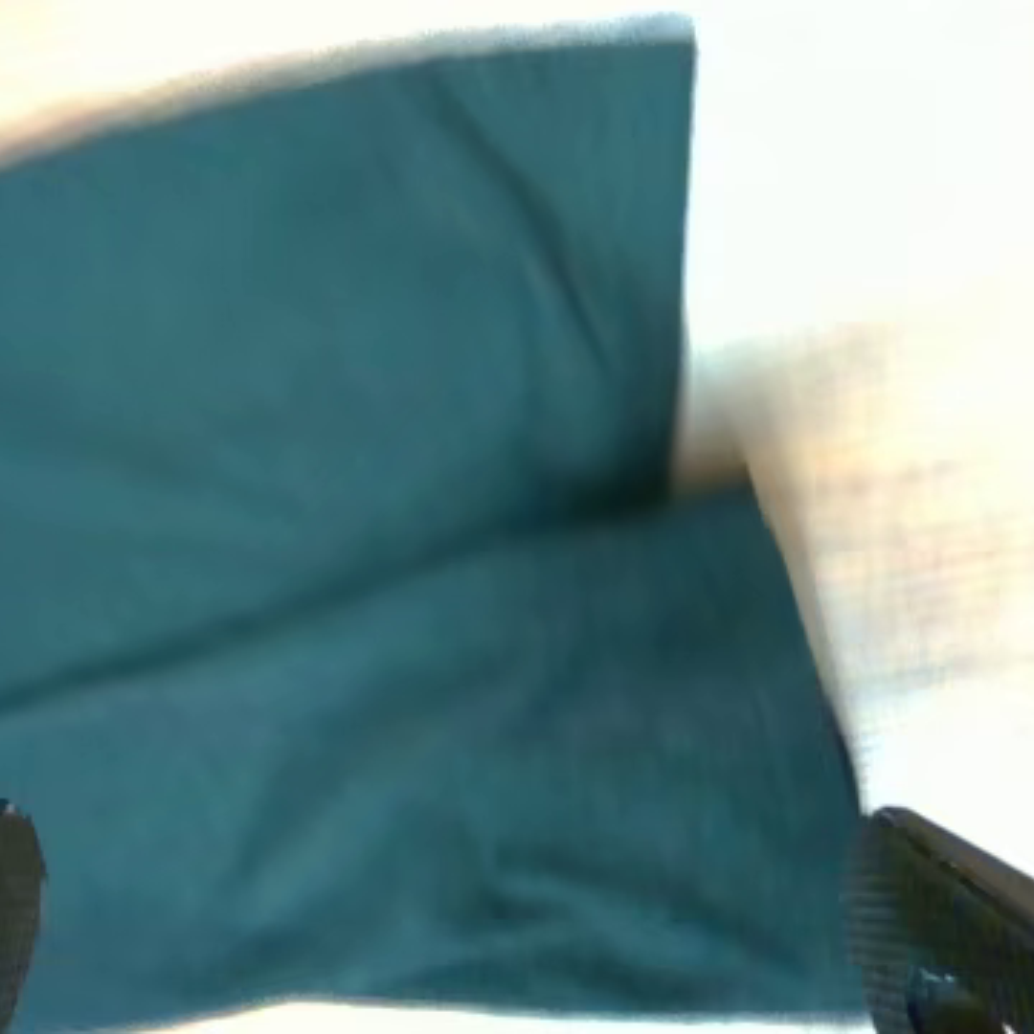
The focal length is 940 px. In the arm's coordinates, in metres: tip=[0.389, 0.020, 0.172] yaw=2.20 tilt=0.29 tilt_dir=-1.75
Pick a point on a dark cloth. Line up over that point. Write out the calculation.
Dark cloth: pixel (99, 501)
Going straight down, the gripper lands at: (573, 501)
Offset right in the picture ≈ -0.153 m
Offset up in the picture ≈ -0.008 m
Picture right, in the arm's axes = (cos(yaw), sin(yaw)) = (cos(2.20), sin(2.20)) = (-0.589, 0.808)
Picture up, in the arm's axes = (-sin(yaw), cos(yaw)) = (-0.808, -0.589)
Move = offset right · picture right + offset up · picture up = -0.153 · (-0.589, 0.808) + (-0.008) · (-0.808, -0.589) = (0.097, -0.119) m
Goal = tip + move = (0.389, 0.020) + (0.097, -0.119) = (0.486, -0.099) m
Length of the move = √(0.097² + (-0.119)²) = 0.154 m
Lined up already (within 0.02 m)? 0.154 ≥ 0.02, so no
